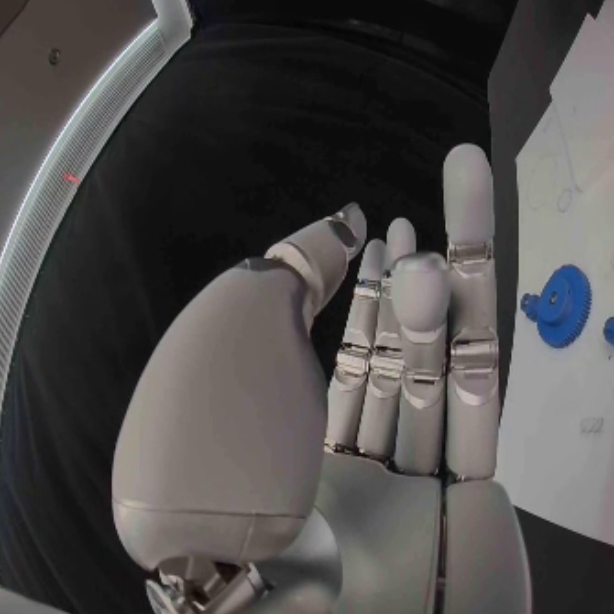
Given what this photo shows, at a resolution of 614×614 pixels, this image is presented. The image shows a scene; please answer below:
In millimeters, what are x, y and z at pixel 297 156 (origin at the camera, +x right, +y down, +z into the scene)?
(-27, -354, 684)

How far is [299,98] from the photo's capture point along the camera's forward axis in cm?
74.0

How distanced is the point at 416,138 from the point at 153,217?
86.9cm

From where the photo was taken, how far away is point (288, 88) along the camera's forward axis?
0.759m

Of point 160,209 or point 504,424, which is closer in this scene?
point 504,424

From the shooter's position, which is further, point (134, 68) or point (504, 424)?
point (134, 68)

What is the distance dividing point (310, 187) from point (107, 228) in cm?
78.7

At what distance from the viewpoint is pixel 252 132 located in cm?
73.4

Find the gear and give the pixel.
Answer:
(558, 312)

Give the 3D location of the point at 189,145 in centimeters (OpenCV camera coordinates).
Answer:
(-42.2, -46.5, 77.1)

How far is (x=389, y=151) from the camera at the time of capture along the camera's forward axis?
649 millimetres

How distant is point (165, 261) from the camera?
678 mm

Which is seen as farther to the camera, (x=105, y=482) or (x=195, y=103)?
(x=195, y=103)

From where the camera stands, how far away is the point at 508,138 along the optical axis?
0.329m

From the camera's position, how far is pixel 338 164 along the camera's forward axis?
0.660 metres

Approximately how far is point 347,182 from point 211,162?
17.52 inches

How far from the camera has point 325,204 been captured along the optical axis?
63.8 centimetres

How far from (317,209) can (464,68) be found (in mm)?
834
